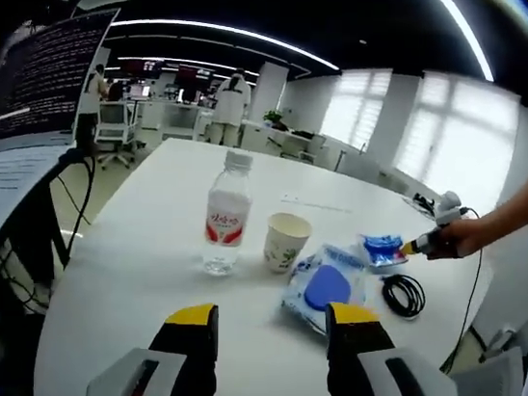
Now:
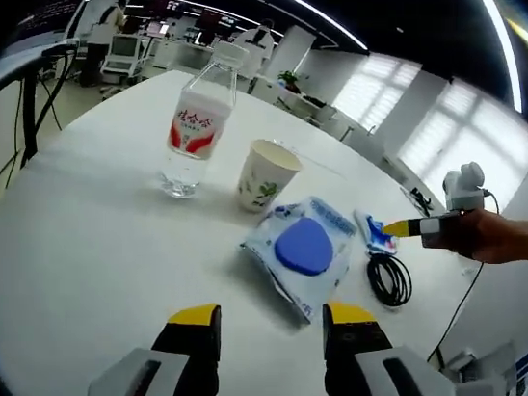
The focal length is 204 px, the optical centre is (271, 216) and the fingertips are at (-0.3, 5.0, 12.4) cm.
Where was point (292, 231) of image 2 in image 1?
[315, 280]
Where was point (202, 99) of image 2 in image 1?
[226, 200]
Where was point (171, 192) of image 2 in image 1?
[212, 271]
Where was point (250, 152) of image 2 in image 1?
[270, 229]
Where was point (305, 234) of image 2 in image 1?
[326, 279]
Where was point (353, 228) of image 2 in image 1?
[363, 263]
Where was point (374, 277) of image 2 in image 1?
[389, 297]
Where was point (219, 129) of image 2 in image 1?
[244, 221]
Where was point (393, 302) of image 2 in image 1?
[410, 312]
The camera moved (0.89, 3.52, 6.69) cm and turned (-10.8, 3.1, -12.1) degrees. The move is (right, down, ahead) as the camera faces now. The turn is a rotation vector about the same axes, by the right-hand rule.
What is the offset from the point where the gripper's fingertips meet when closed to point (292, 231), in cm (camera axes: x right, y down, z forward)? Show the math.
Match in image 1: (315, 280)
Lens distortion: too large to triangulate
Estimated depth ≈ 27.3 cm
Right of the camera = (x − centre x) × depth / focal length = (292 − 271) × 27.3 / 204 = 2.8 cm
Down from the camera = (y − centre y) × depth / focal length = (231 − 216) × 27.3 / 204 = 2.0 cm
From the fingertips = (right, down, depth) − fingertips = (2.8, 2.0, 27.3) − (-0.3, 5.0, 12.4) = (3.1, -3.0, 14.9) cm
Between the fingers? no
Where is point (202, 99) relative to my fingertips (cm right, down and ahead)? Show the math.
Match in image 1: (226, 200)
Lens distortion: too large to triangulate
Estimated depth ≈ 15.1 cm
Right of the camera ≈ -6.1 cm
Down from the camera ≈ -10.3 cm
From the fingertips = (right, down, depth) − fingertips = (-6.1, -10.3, 15.1) − (-0.3, 5.0, 12.4) = (-5.8, -15.3, 2.7) cm
Between the fingers? no
